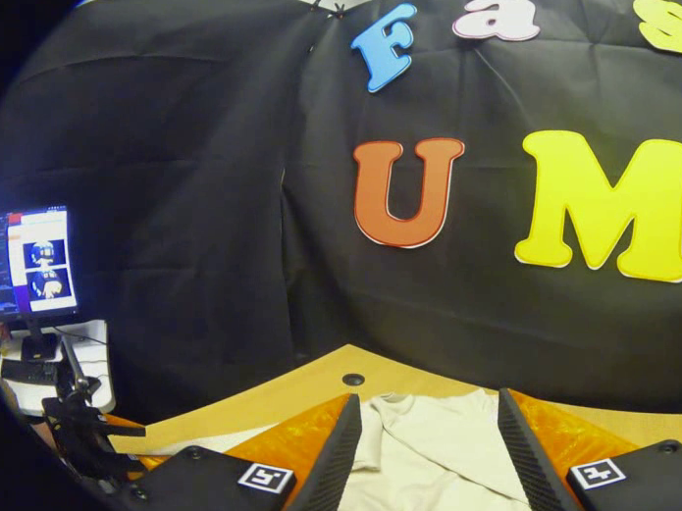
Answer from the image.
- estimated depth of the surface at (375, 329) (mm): 832
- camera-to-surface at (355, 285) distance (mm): 862
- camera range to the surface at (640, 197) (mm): 365
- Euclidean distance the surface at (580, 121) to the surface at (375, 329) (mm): 763
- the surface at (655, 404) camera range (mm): 333
